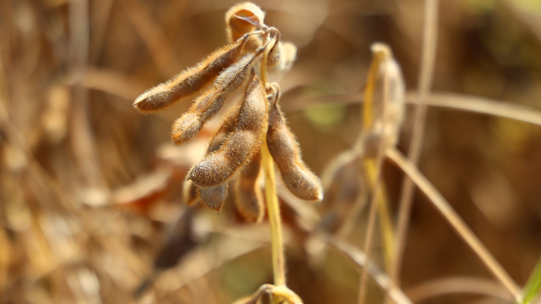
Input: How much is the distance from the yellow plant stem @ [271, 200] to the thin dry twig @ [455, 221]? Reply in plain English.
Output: My estimate is 101 millimeters.
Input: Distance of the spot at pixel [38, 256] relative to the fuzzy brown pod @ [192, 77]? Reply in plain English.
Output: Roughly 213 millimeters in a straight line.
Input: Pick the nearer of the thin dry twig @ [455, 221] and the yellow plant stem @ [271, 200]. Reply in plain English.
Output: The nearer one is the yellow plant stem.
